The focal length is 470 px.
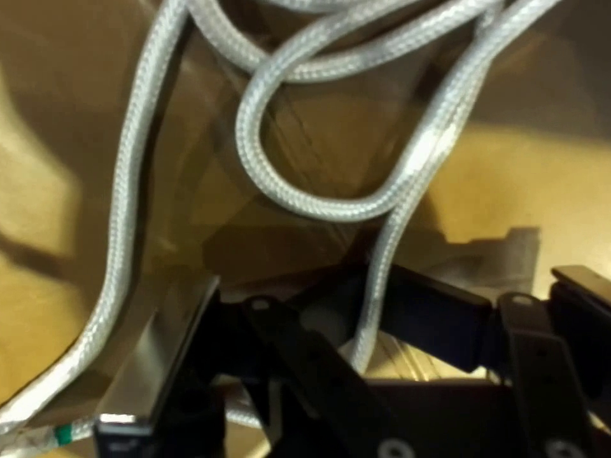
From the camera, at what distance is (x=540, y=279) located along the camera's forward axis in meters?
0.16

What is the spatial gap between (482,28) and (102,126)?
0.10 m

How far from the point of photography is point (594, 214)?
149mm

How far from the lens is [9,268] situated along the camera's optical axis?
134 mm

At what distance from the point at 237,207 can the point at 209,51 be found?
44mm

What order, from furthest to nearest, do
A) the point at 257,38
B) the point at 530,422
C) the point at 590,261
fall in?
the point at 590,261
the point at 257,38
the point at 530,422

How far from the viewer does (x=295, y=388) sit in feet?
0.29

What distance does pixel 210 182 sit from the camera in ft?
0.44

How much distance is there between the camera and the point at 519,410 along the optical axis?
0.266 feet

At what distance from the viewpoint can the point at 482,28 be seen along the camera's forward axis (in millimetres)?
126

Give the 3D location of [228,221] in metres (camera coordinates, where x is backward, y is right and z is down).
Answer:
(-0.140, -0.023, -0.002)

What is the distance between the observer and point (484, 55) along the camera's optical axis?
0.12 meters

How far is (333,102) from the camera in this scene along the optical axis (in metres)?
0.13

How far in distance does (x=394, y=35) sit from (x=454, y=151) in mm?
37

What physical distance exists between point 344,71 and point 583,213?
8.7cm

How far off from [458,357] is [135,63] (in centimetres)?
11.9

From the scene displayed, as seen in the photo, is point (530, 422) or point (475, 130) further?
point (475, 130)

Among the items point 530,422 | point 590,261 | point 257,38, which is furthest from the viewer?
point 590,261

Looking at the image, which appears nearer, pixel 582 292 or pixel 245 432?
pixel 582 292

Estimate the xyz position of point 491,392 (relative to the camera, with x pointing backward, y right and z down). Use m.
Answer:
(-0.093, 0.036, 0.032)

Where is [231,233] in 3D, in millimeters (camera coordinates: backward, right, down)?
(-141, -22, 1)

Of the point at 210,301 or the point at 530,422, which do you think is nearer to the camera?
the point at 530,422
